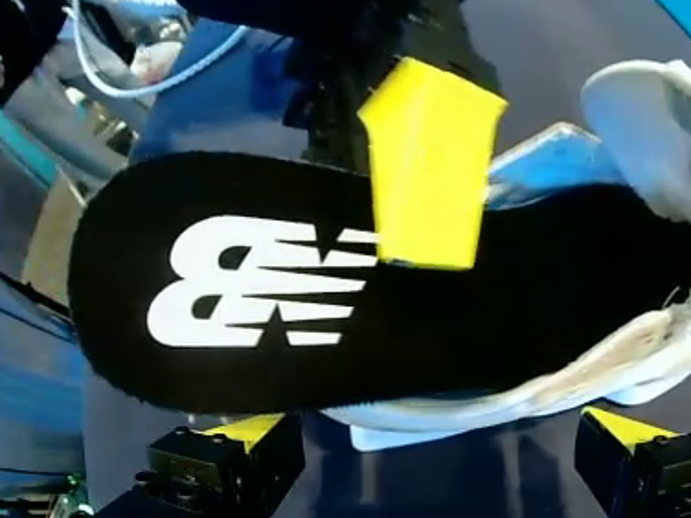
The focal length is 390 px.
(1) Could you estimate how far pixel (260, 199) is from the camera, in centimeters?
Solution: The distance between the lens and pixel (260, 199) is 7.3 centimeters.
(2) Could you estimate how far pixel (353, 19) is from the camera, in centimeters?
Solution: The distance between the lens and pixel (353, 19) is 10.8 centimeters.
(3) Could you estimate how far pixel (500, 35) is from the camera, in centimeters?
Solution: The distance between the lens and pixel (500, 35) is 30.7 centimeters.
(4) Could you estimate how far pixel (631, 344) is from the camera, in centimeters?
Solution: The distance between the lens and pixel (631, 344) is 8.6 centimeters.
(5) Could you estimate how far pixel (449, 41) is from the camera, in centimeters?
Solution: The distance between the lens and pixel (449, 41) is 7.5 centimeters.
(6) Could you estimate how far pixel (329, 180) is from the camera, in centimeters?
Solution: The distance between the lens and pixel (329, 180) is 7.9 centimeters.
